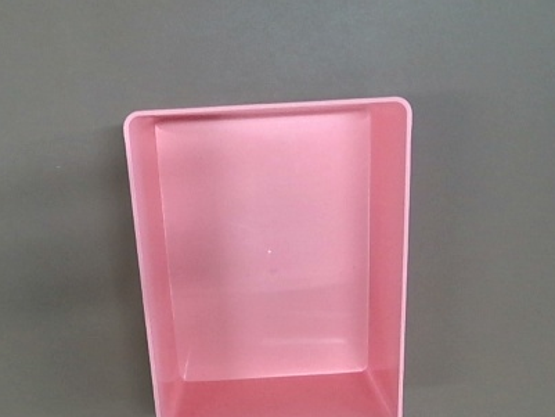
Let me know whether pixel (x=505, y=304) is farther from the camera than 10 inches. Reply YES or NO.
YES.
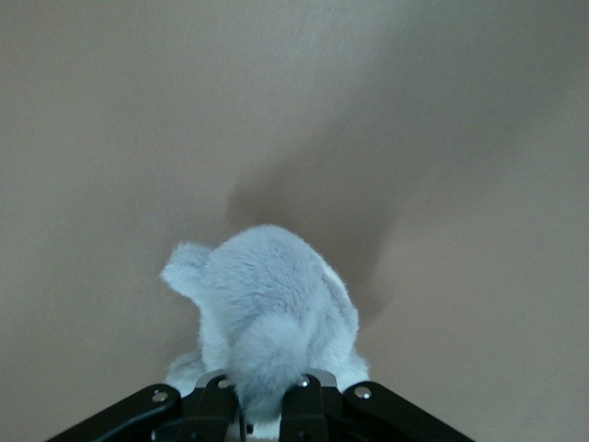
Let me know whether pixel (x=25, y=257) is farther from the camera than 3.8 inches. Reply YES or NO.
YES.
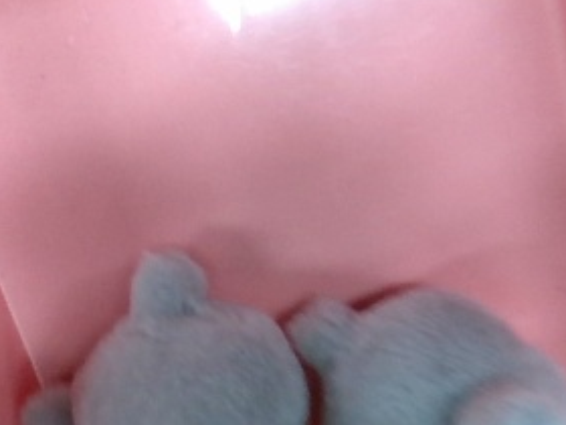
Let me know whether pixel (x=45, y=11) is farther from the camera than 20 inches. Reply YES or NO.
NO.
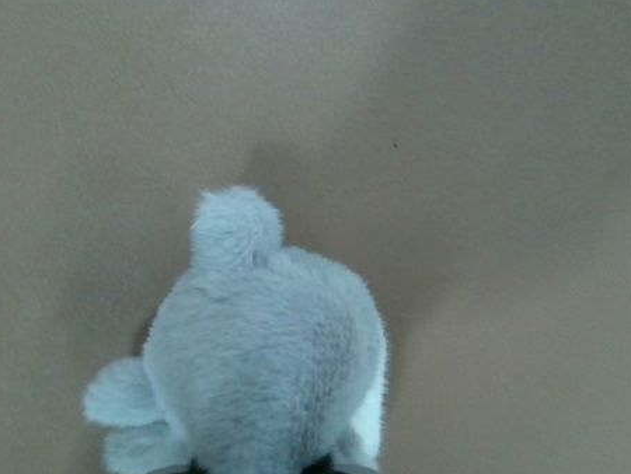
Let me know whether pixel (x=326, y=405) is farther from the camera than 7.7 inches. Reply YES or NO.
NO.
